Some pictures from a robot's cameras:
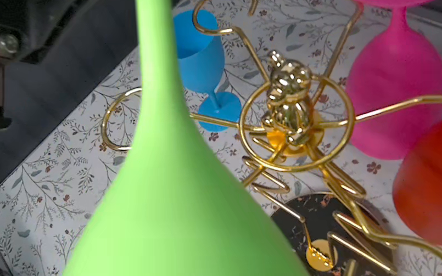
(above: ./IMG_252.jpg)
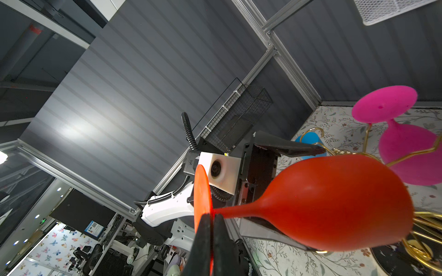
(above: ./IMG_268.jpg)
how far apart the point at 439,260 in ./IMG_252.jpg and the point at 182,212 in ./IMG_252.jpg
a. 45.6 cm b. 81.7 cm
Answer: a.
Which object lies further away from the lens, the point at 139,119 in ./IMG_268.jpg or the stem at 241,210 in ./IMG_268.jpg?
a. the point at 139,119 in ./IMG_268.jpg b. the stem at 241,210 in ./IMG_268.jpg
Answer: a.
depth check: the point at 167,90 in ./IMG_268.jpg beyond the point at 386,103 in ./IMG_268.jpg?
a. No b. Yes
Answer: b.
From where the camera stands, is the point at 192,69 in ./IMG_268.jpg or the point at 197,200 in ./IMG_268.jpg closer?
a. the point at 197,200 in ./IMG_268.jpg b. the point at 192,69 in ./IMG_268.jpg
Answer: a.
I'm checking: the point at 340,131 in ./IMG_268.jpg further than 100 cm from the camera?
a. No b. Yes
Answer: a.
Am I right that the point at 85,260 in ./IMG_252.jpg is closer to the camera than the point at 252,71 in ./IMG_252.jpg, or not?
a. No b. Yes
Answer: b.
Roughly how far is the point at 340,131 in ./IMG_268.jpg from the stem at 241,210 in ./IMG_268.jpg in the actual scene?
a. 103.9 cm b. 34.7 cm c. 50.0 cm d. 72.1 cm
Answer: d.
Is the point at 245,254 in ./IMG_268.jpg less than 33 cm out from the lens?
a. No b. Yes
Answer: a.
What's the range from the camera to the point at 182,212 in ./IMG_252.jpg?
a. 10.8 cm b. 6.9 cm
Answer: b.
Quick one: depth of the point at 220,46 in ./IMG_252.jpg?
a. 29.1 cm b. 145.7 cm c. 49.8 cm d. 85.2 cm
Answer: c.
